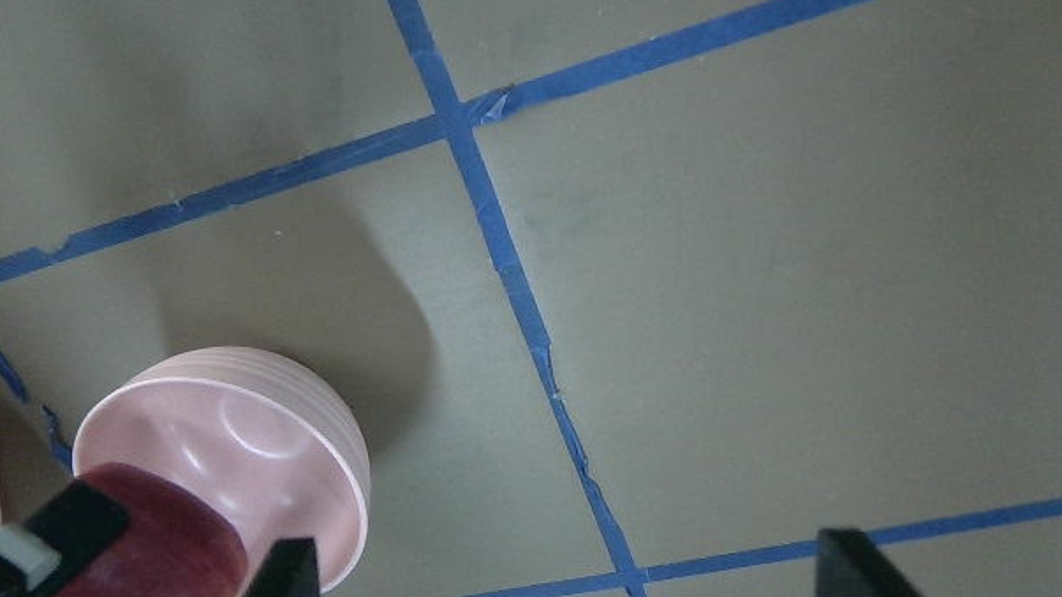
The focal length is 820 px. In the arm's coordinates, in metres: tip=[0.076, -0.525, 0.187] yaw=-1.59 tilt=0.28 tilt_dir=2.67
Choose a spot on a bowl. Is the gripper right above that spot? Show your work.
Bowl: at (235, 432)
Going straight down, the gripper lands at: (589, 240)
Error right in the image ~ -0.159 m
Error up in the image ~ -0.090 m
Image right, in the arm's axes = (cos(yaw), sin(yaw)) = (cos(-1.59), sin(-1.59)) = (-0.019, -1.000)
Image up, in the arm's axes = (-sin(yaw), cos(yaw)) = (1.000, -0.019)
Move = error right * image right + error up * image up = -0.159 * (-0.019, -1.000) + (-0.090) * (1.000, -0.019) = (-0.087, 0.161) m
Target = tip + move = (0.076, -0.525) + (-0.087, 0.161) = (-0.011, -0.364) m
Distance to move = sqrt((-0.087)**2 + 0.161**2) = 0.183 m
Lined up (within 0.02 m)? 0.183 >= 0.02, so no
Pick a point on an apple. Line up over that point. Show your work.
Apple: at (113, 590)
Going straight down, the gripper lands at: (589, 240)
Error right in the image ~ -0.140 m
Error up in the image ~ -0.069 m
Image right, in the arm's axes = (cos(yaw), sin(yaw)) = (cos(-1.59), sin(-1.59)) = (-0.019, -1.000)
Image up, in the arm's axes = (-sin(yaw), cos(yaw)) = (1.000, -0.019)
Move = error right * image right + error up * image up = -0.140 * (-0.019, -1.000) + (-0.069) * (1.000, -0.019) = (-0.066, 0.141) m
Target = tip + move = (0.076, -0.525) + (-0.066, 0.141) = (0.010, -0.384) m
Distance to move = sqrt((-0.066)**2 + 0.141**2) = 0.156 m
Already lined up (within 0.02 m)? 0.156 >= 0.02, so no
